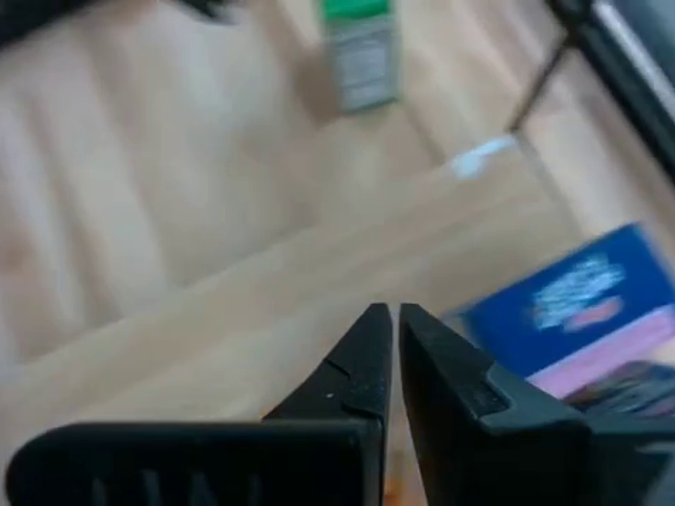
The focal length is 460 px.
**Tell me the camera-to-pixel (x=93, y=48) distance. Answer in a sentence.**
In camera coordinates, pixel (x=93, y=48) has a depth of 40.2 cm.

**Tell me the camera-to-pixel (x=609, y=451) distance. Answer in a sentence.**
In camera coordinates, pixel (x=609, y=451) has a depth of 3.4 cm.

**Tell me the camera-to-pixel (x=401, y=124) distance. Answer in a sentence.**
In camera coordinates, pixel (x=401, y=124) has a depth of 35.2 cm.

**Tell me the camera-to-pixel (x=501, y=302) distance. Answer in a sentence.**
In camera coordinates, pixel (x=501, y=302) has a depth of 16.1 cm.

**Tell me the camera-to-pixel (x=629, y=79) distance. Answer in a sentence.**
In camera coordinates, pixel (x=629, y=79) has a depth of 32.2 cm.

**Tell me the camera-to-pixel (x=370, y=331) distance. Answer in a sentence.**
In camera coordinates, pixel (x=370, y=331) has a depth of 8.8 cm.

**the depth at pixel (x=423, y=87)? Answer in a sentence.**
In camera coordinates, pixel (x=423, y=87) has a depth of 35.5 cm.

